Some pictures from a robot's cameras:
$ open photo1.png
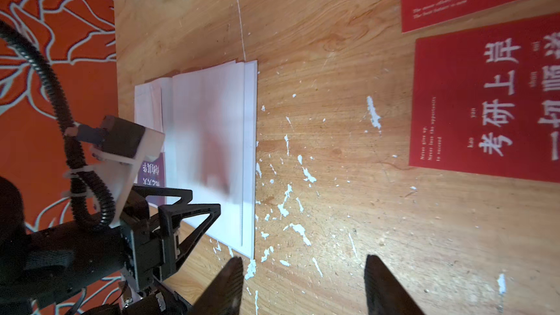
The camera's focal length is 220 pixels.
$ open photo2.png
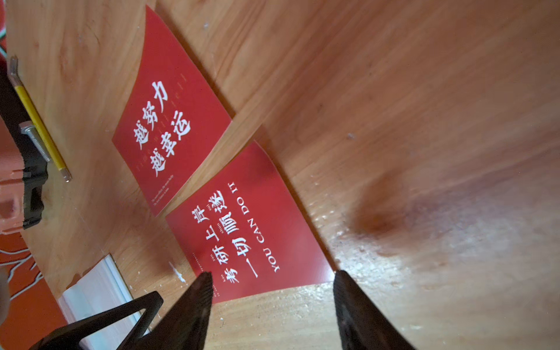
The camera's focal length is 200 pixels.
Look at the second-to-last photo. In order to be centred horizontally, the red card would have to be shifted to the left.
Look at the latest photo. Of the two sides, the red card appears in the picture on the left.
